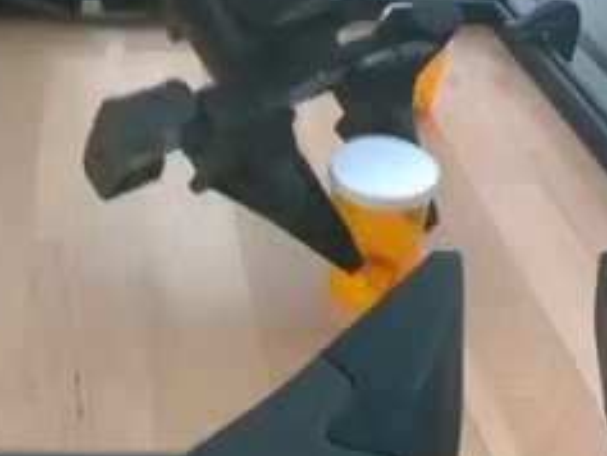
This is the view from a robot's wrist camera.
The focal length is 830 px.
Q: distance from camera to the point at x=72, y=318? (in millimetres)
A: 375 mm.
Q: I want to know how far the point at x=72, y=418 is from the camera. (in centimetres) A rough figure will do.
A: 34 cm.
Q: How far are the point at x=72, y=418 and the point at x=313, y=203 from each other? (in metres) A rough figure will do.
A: 0.12 m.
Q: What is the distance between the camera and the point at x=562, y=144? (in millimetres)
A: 528 mm.
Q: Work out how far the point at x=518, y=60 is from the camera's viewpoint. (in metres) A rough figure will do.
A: 0.62 m.
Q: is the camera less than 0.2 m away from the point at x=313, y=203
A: No.
